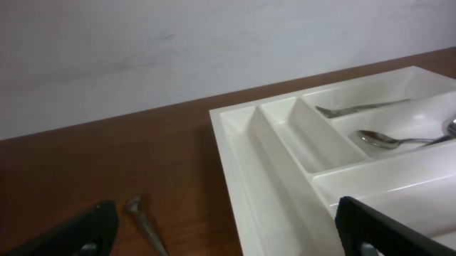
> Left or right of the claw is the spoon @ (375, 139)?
right
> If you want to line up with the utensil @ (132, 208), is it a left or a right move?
left
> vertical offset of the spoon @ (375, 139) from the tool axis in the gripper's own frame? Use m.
0.101 meters down
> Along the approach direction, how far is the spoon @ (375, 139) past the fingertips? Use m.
roughly 0.247 meters
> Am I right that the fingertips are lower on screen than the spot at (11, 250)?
no
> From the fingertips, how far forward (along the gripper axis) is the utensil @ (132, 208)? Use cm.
roughly 16.5 centimeters
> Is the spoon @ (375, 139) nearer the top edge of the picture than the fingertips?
yes
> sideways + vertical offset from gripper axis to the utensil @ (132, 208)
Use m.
0.133 meters to the left and 0.166 meters down
